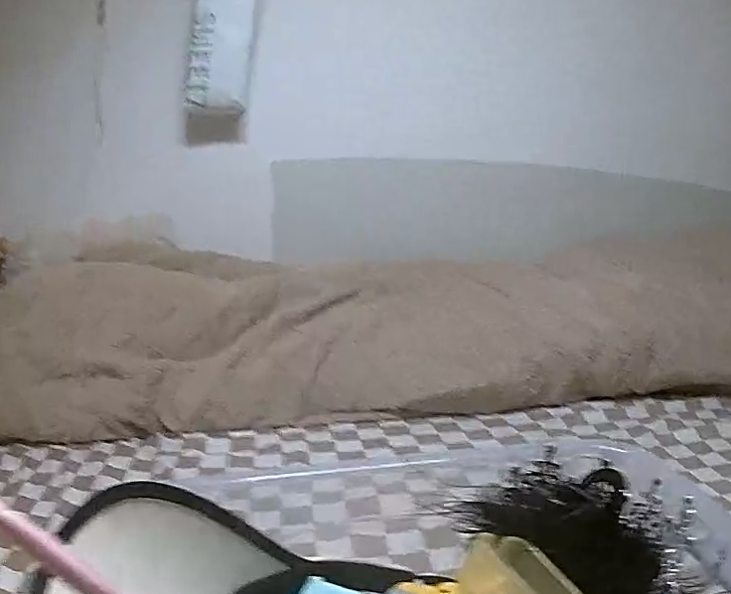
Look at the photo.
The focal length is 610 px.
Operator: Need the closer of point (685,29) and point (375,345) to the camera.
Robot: point (375,345)
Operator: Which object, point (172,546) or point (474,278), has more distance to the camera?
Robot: point (474,278)
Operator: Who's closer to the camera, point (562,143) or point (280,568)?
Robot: point (280,568)
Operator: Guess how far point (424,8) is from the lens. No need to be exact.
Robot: approximately 1161 mm
